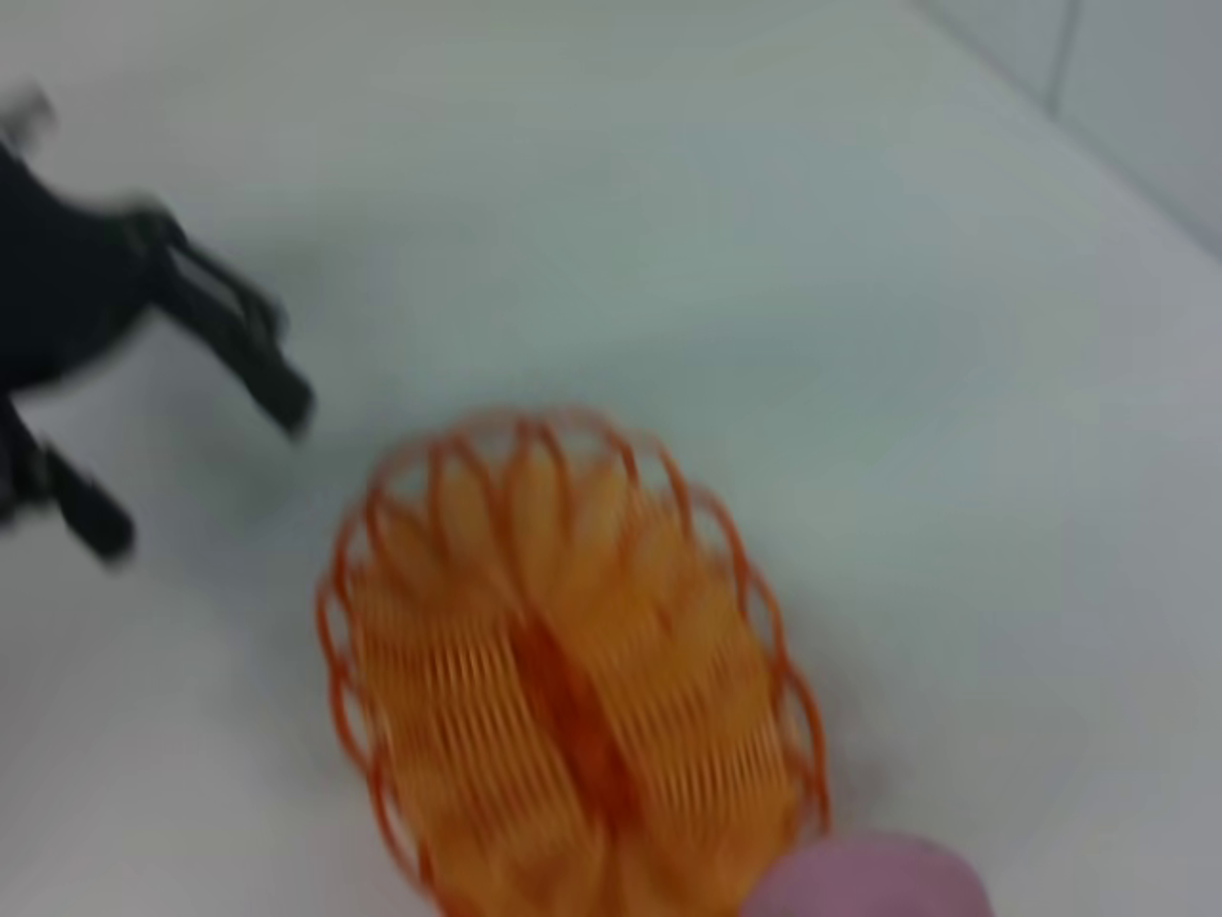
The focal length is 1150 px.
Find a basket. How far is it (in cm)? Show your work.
Location: (575, 726)
Edge pixels: (355, 763), (774, 598)
Size in the image = √((774 − 355)² + (763 − 598)²) = 450 px
Actual size ≈ 14.0 cm
Distance from the camera = focal length × actual size ÷ size in the image = 1150 × 14.0 ÷ 450 = 35.8 cm
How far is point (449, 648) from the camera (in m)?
0.345
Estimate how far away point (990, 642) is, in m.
0.363
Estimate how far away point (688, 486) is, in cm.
40.7
